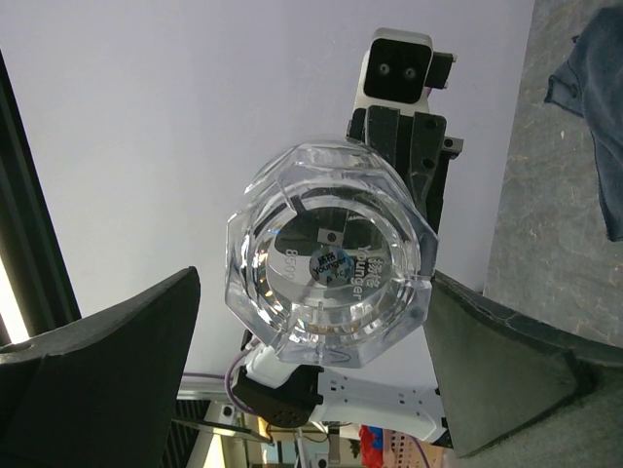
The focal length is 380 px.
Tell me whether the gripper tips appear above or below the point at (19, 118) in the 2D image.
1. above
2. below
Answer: 2.
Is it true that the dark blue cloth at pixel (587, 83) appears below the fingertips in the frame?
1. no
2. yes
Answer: 1.
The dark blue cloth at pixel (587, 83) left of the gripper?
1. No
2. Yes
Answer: 1.
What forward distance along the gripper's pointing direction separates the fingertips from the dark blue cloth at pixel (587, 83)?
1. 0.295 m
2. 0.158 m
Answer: 1.
